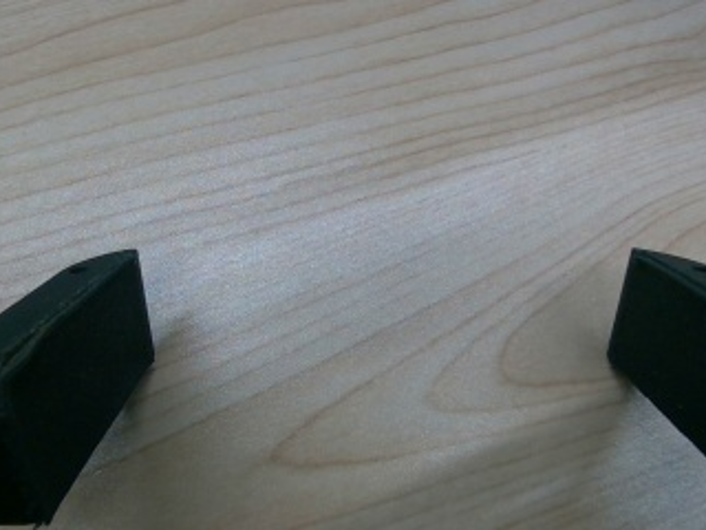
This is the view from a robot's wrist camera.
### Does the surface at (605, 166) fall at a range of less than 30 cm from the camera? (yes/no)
Yes

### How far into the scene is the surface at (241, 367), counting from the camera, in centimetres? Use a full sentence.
The surface at (241, 367) appears at a camera distance of 9.9 cm.

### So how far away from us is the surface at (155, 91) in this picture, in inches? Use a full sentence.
The depth of the surface at (155, 91) is 5.1 in.

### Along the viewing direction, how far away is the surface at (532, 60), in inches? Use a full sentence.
The camera sees the surface at (532, 60) at a depth of 5.5 in.

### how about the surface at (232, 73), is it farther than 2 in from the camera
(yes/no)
Yes

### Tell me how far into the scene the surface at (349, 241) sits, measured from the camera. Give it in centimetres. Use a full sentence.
The range from the camera to the surface at (349, 241) is 11.2 cm.

